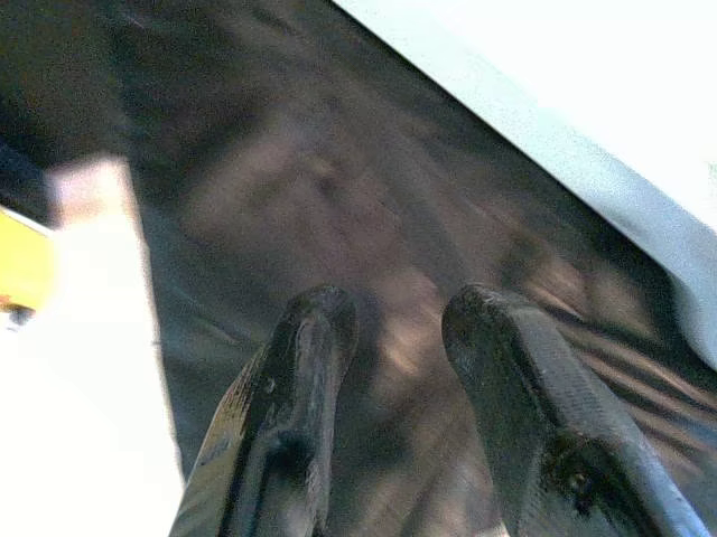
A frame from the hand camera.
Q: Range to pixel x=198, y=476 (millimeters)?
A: 60
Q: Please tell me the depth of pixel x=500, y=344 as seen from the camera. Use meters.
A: 0.072
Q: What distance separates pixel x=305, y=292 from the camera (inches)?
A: 3.6
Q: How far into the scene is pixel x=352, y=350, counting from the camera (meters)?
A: 0.103
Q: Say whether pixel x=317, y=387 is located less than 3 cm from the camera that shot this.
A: Nope
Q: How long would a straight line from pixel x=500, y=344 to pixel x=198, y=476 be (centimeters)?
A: 4.8
